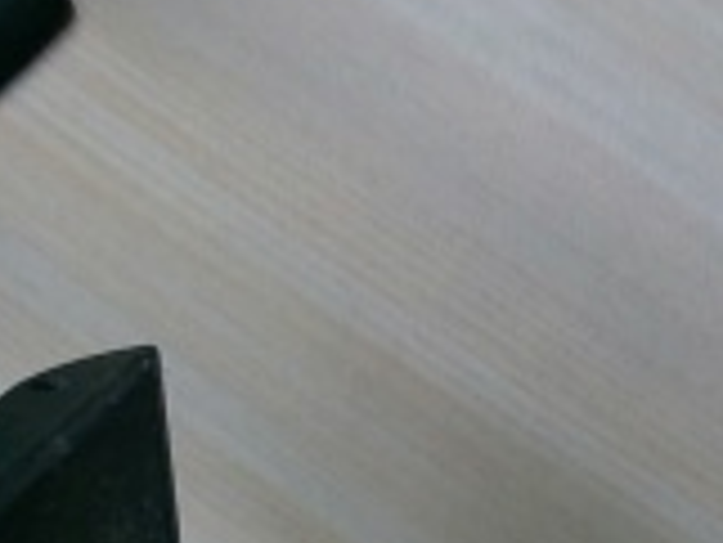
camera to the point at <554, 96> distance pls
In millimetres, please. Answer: 175 millimetres
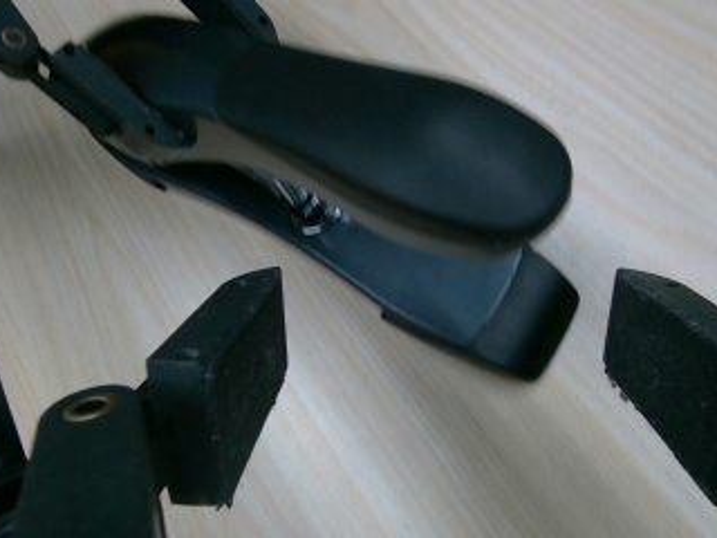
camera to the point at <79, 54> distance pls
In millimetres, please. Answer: 141 millimetres
